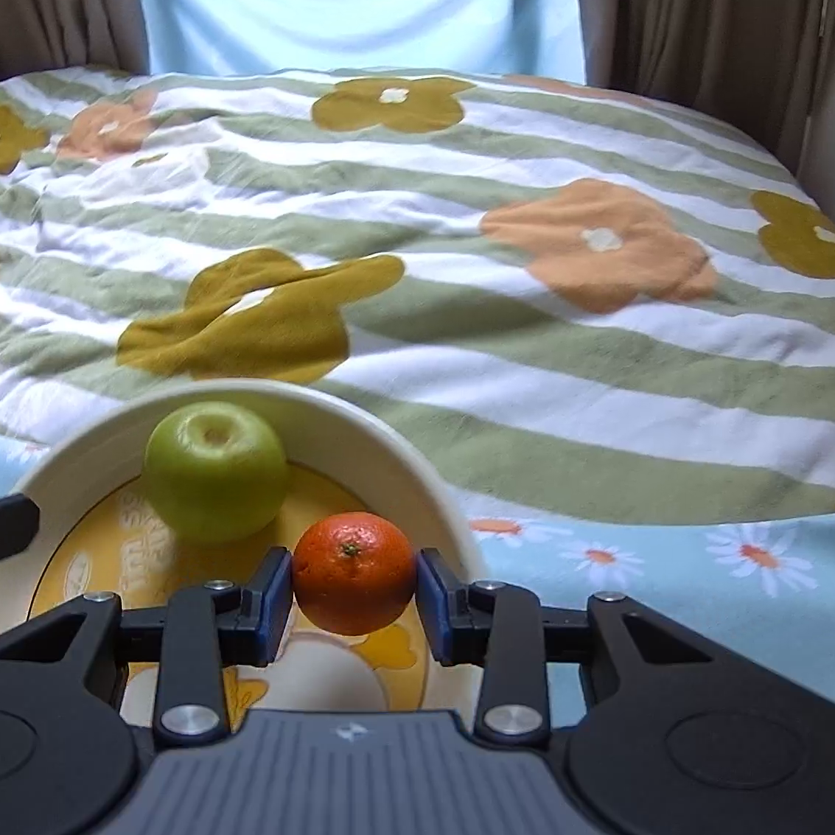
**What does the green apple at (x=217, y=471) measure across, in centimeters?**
5.2 centimeters.

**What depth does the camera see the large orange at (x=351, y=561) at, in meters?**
0.126 meters.

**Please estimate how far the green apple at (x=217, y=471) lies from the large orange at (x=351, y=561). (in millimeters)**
71 millimeters.

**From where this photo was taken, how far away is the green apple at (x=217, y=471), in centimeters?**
17.8 centimeters.

